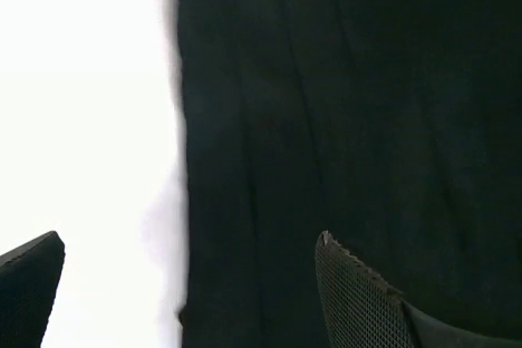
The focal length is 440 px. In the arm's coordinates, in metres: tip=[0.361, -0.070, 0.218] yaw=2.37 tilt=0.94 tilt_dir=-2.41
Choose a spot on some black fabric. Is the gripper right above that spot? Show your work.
Black fabric: pixel (371, 58)
Going straight down, the gripper lands at: (174, 221)
Gap right in the picture ≈ 0.164 m
Gap up in the picture ≈ 0.137 m
Picture right, in the arm's axes = (cos(yaw), sin(yaw)) = (cos(2.37), sin(2.37)) = (-0.717, 0.697)
Picture up, in the arm's axes = (-sin(yaw), cos(yaw)) = (-0.697, -0.717)
Move = gap right * picture right + gap up * picture up = 0.164 * (-0.717, 0.697) + 0.137 * (-0.697, -0.717) = (-0.213, 0.016) m
Target = tip + move = (0.361, -0.070) + (-0.213, 0.016) = (0.148, -0.054) m
Distance to move = sqrt((-0.213)^2 + 0.016^2) = 0.214 m
Lined up (within 0.02 m)? 0.214 >= 0.02, so no
